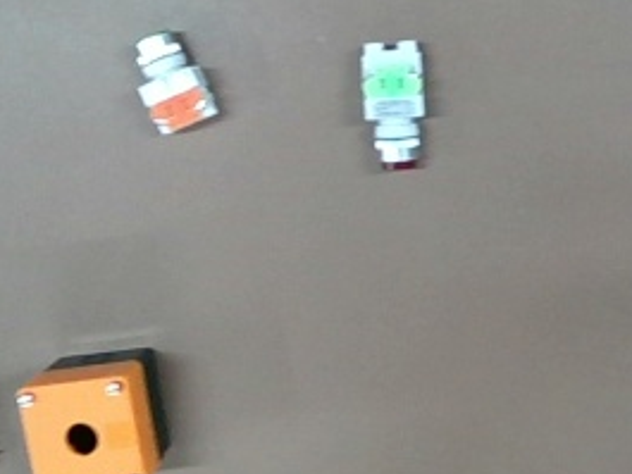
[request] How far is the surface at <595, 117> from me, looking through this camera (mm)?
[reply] 605 millimetres
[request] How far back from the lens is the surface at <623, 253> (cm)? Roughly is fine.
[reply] 62 centimetres
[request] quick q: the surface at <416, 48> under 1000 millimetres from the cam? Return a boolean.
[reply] True
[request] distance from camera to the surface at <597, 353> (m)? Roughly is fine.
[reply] 0.63 metres
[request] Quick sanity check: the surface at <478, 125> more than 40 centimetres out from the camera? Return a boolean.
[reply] True
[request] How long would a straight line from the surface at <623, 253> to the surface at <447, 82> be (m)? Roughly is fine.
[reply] 0.17 metres
